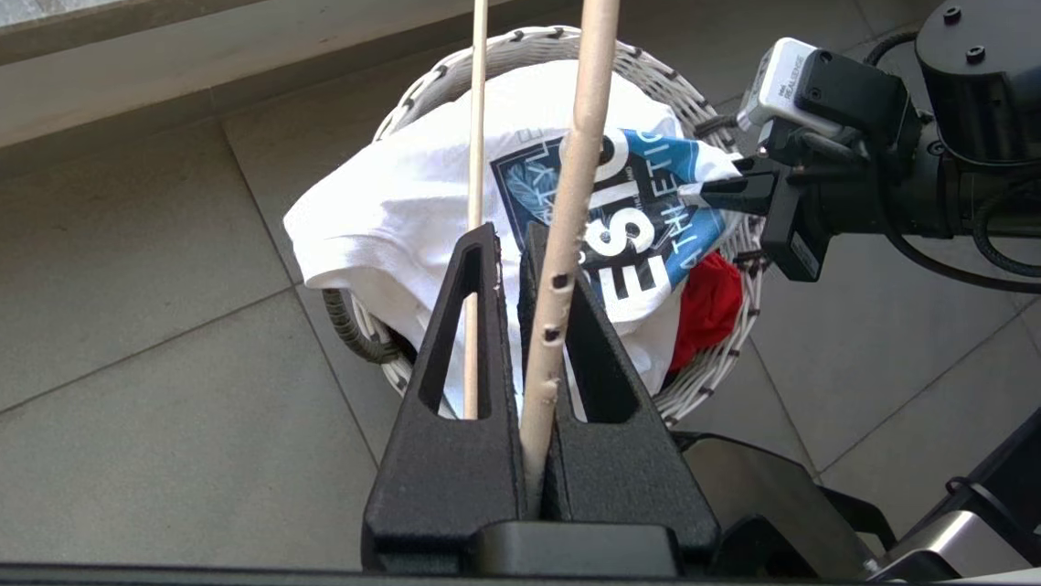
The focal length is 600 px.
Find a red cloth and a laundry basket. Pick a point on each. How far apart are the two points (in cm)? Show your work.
Red cloth: at (709, 300), depth ≈ 48.7 cm
Laundry basket: at (531, 47), depth ≈ 50.7 cm
Difference in the image plane ≈ 25.8 cm
Depth difference = 50.7 - 48.7 = 2.0 cm
Straight-line distance = √(difference in the image plane² + depth difference²) = √(25.8² + 2.0²) = 25.9 cm
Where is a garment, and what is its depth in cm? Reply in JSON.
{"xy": [377, 222], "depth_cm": 40.0}
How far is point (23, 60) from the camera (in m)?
0.494
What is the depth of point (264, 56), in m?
0.665
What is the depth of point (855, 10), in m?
1.149
